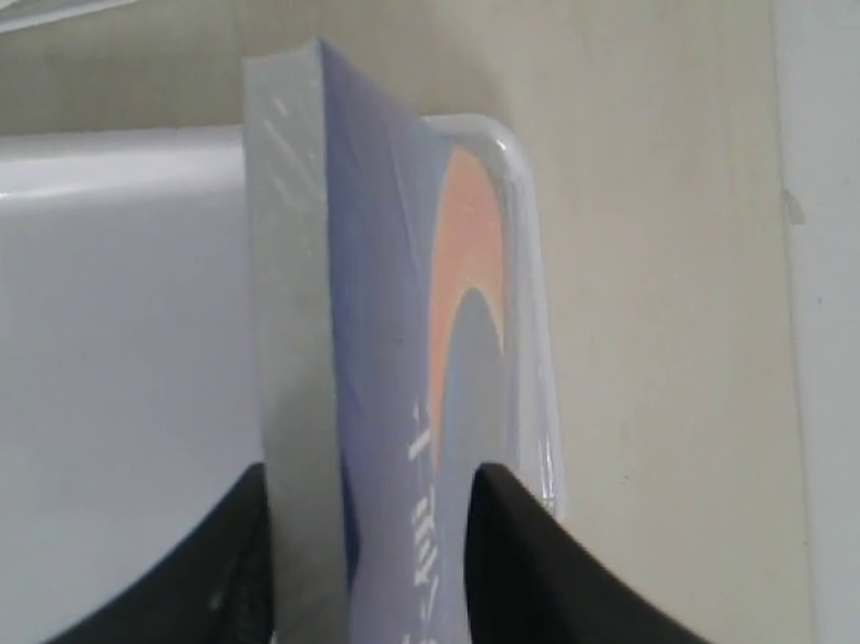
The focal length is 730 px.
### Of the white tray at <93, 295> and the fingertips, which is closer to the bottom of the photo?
the fingertips

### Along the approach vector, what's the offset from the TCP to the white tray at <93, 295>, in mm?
~99 millimeters

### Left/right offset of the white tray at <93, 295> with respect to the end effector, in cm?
8 centimeters to the left

